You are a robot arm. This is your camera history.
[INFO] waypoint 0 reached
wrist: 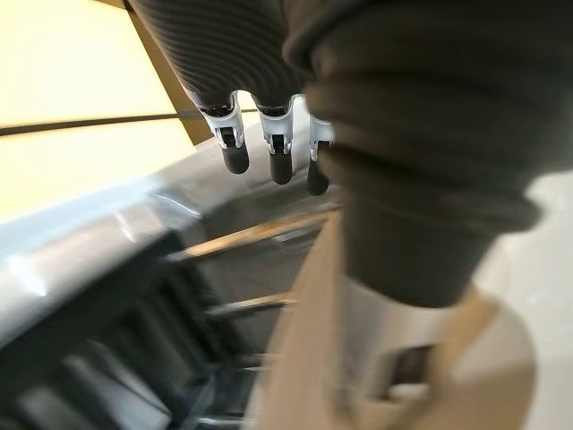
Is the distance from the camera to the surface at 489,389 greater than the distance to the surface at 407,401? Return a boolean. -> true
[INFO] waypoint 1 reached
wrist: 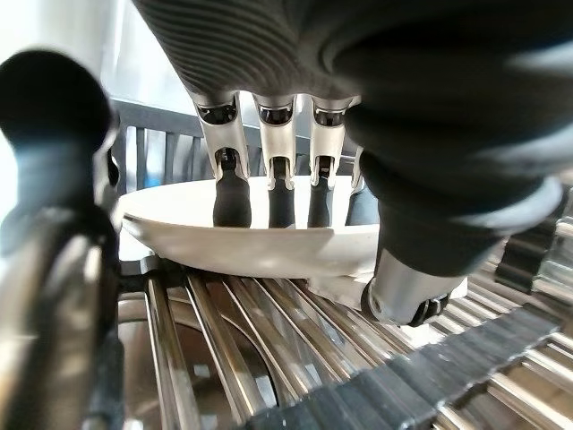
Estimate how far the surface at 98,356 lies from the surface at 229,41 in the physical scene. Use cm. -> 11.0
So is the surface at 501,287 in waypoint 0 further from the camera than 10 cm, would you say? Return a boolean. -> true
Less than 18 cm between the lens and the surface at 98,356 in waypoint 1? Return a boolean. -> true
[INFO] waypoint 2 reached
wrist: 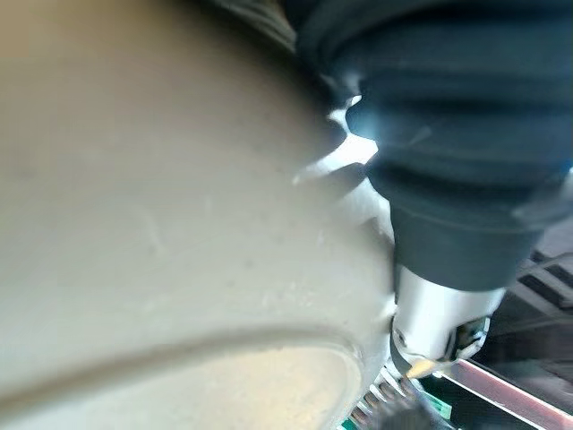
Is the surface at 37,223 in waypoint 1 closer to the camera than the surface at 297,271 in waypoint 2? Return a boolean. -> false
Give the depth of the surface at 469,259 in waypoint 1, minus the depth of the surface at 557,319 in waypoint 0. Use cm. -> -8.9
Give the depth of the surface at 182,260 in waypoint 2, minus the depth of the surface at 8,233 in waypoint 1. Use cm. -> -3.4
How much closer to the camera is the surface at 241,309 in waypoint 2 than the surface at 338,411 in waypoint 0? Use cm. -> 3.1
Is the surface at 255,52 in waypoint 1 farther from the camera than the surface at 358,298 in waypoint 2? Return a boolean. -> false
